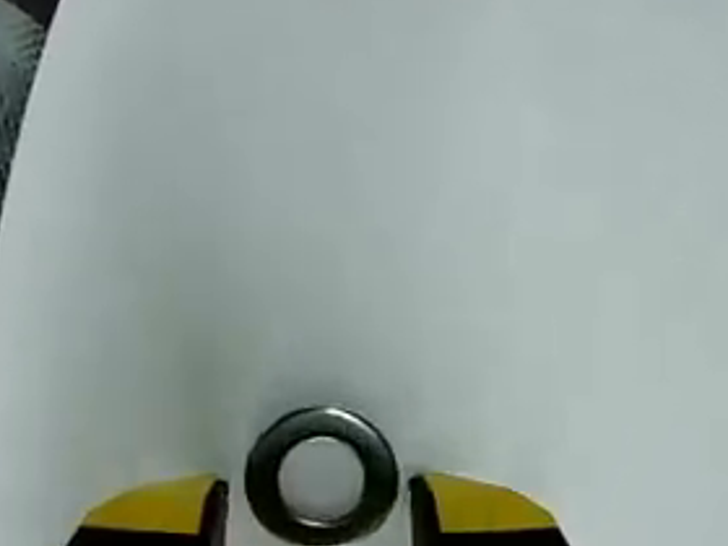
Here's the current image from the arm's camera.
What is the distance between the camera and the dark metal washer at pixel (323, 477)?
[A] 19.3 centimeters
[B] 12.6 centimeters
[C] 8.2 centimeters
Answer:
B
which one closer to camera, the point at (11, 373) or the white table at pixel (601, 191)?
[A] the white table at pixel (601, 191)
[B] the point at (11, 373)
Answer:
B
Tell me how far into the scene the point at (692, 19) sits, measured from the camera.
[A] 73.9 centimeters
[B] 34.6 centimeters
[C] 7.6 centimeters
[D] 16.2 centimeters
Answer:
D
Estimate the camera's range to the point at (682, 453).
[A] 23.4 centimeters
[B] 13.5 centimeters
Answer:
B
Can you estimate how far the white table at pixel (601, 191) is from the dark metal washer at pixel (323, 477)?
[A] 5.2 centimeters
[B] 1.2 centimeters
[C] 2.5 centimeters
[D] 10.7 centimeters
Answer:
D
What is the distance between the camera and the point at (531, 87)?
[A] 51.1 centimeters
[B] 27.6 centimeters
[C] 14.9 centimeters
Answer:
C
